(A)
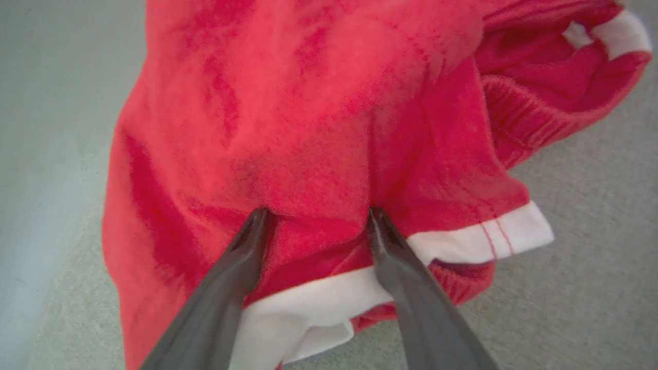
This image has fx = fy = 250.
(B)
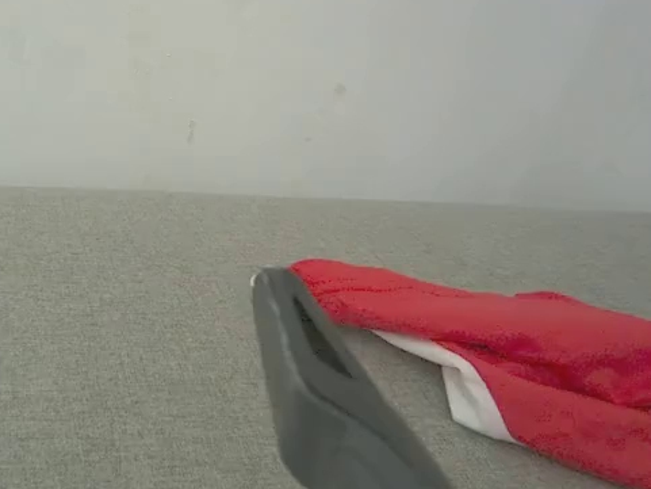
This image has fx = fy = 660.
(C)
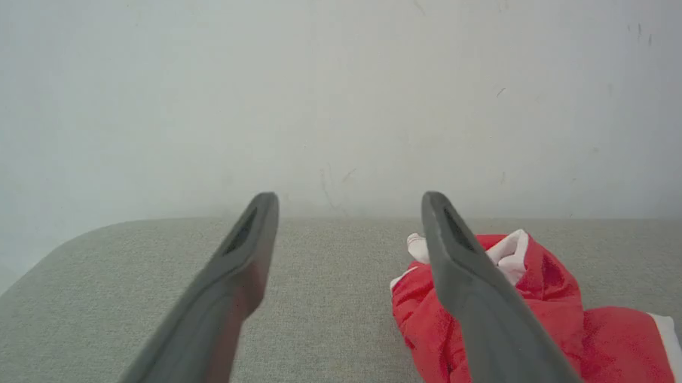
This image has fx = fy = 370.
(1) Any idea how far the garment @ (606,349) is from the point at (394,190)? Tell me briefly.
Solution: Around 0.350 metres, point to point.
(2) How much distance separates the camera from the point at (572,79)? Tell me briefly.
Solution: 0.451 metres from the camera.
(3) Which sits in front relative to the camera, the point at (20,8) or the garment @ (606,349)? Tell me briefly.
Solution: The garment @ (606,349) is closer to the camera.
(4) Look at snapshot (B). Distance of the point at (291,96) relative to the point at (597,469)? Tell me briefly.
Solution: approx 0.391 metres
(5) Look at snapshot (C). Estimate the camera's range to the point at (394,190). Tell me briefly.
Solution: Around 0.545 metres.
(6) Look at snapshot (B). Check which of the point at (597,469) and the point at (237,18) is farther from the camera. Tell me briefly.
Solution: The point at (237,18) is further away.
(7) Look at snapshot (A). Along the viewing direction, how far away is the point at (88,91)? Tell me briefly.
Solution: About 0.516 metres.
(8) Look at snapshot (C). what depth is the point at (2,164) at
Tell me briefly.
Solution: Approximately 0.552 metres.
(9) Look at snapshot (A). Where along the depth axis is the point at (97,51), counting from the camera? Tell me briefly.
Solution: 0.527 metres or so.
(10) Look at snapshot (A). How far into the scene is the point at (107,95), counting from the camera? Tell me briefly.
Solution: Estimated at 0.518 metres.
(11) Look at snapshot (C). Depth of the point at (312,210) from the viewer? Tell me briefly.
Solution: 0.572 metres or so.
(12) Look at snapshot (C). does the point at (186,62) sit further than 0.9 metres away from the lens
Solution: no
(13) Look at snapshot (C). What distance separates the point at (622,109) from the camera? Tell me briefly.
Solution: Estimated at 0.466 metres.
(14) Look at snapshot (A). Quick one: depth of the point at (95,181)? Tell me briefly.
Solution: The camera is 0.496 metres from the point at (95,181).
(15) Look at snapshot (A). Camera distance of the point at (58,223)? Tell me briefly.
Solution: Depth: 0.483 metres.
